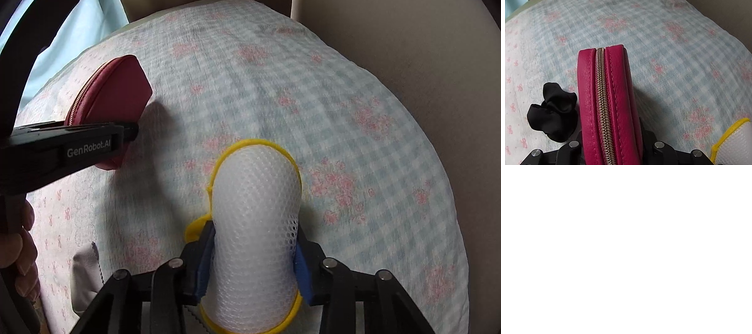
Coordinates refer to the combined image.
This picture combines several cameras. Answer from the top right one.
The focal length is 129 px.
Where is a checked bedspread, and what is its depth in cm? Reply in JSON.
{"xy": [679, 47], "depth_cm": 18.0}
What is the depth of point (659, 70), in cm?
16.7
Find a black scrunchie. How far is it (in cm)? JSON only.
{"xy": [554, 114], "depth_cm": 11.2}
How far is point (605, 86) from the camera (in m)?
0.08
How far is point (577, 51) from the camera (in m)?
0.19
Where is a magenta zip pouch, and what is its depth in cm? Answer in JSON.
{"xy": [610, 110], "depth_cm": 7.3}
